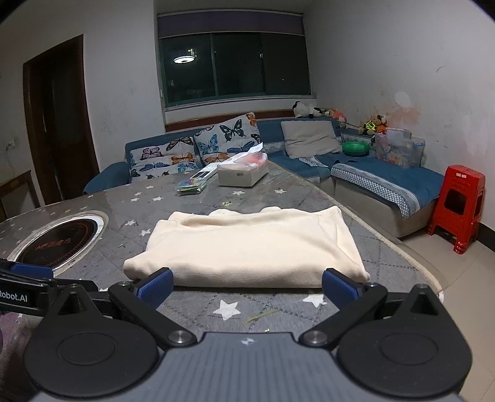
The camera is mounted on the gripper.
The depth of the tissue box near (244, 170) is 0.507 meters.
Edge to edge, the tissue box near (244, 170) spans 0.068 meters.
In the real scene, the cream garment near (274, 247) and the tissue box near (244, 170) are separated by 0.285 meters, point to point.
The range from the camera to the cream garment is 0.258 meters.
